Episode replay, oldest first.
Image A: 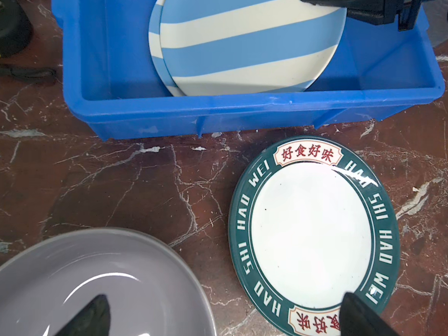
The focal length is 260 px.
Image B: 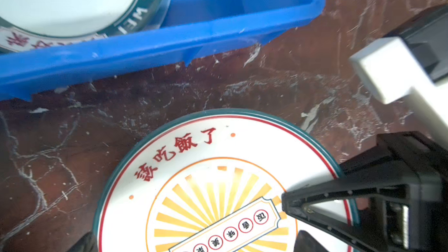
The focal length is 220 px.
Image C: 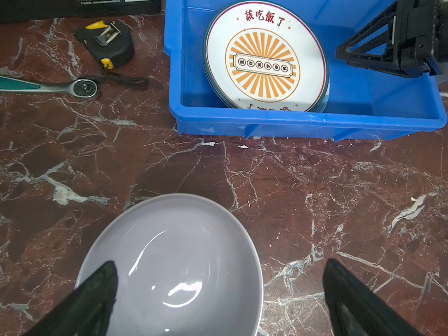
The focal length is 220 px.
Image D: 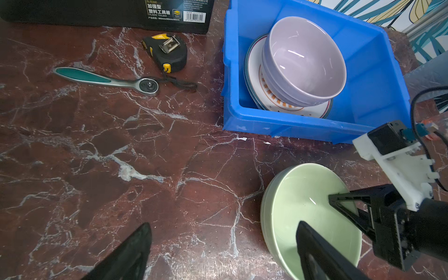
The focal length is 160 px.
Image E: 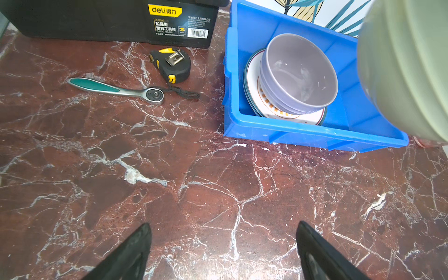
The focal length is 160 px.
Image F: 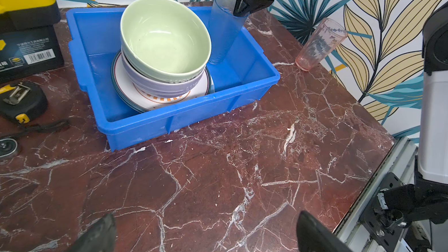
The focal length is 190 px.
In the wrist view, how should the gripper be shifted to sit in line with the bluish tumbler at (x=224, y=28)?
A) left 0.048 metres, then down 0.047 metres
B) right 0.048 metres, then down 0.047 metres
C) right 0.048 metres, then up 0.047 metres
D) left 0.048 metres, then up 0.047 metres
C) right 0.048 metres, then up 0.047 metres
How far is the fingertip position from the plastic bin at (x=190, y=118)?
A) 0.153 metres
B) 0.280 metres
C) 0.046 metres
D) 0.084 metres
B) 0.280 metres
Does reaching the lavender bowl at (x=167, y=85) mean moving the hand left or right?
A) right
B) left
B) left
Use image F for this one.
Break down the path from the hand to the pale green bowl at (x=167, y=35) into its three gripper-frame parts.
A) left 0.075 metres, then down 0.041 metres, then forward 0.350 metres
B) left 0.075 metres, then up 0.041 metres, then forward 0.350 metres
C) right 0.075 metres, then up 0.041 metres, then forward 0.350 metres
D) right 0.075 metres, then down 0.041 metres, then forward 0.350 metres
B) left 0.075 metres, then up 0.041 metres, then forward 0.350 metres
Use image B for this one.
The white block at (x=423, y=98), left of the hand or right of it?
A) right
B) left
A) right
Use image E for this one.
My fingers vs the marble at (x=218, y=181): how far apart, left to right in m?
Left 0.007 metres.
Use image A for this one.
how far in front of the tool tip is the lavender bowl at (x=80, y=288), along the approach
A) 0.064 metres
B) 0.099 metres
B) 0.099 metres
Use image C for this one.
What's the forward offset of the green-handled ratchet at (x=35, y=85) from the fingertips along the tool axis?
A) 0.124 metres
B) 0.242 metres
B) 0.242 metres
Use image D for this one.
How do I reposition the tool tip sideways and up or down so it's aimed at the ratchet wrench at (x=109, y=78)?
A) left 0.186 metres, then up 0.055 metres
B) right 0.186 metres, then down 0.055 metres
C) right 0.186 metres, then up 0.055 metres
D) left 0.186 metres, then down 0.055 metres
A) left 0.186 metres, then up 0.055 metres
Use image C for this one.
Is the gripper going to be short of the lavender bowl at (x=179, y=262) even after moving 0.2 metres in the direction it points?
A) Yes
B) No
B) No
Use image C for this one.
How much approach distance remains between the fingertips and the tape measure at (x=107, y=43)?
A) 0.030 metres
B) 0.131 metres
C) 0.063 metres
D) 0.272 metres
D) 0.272 metres
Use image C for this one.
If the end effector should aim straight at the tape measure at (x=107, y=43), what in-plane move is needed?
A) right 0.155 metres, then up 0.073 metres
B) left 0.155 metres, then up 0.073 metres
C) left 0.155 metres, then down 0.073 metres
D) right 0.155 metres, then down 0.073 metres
B) left 0.155 metres, then up 0.073 metres
